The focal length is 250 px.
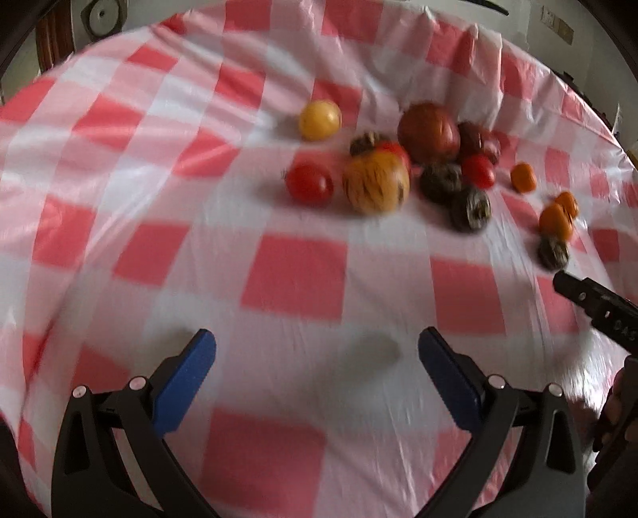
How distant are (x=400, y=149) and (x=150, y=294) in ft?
0.71

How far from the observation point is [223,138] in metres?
0.21

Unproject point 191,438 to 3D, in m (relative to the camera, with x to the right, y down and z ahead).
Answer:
(-0.063, 0.088, 0.086)

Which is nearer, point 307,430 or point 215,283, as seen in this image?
point 307,430

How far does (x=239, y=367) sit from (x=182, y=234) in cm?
10.6

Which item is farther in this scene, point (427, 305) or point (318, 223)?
point (318, 223)

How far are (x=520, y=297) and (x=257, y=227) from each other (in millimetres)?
203

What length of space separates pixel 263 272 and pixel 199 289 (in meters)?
0.04

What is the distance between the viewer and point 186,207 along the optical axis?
6.86 inches

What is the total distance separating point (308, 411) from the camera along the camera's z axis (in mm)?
101

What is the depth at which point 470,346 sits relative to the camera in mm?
119

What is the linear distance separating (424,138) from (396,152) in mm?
41

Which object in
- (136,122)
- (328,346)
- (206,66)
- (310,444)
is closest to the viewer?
(310,444)

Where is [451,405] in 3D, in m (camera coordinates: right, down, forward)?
(0.050, 0.054, 0.071)

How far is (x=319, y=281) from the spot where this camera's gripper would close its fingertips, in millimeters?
27

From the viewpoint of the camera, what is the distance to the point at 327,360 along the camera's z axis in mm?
116

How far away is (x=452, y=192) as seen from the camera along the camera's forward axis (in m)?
0.17

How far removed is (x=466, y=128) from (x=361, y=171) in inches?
6.48

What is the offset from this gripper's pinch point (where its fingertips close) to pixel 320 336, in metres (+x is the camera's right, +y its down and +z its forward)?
(0.001, 0.003, -0.007)

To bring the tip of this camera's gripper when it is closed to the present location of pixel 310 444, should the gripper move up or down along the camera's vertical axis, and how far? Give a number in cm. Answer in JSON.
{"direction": "down", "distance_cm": 5.0}

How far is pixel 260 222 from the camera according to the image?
0.17 m

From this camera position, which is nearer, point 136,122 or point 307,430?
point 307,430

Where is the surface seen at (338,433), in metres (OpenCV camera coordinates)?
(0.009, 0.080, 0.095)

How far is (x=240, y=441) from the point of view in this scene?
0.09m

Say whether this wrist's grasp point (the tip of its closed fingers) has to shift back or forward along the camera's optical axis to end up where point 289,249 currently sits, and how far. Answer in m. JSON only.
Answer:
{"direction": "forward", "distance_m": 0.023}

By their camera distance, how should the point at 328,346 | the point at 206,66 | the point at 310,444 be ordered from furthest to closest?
the point at 206,66 → the point at 328,346 → the point at 310,444

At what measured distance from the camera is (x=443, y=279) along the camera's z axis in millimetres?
145
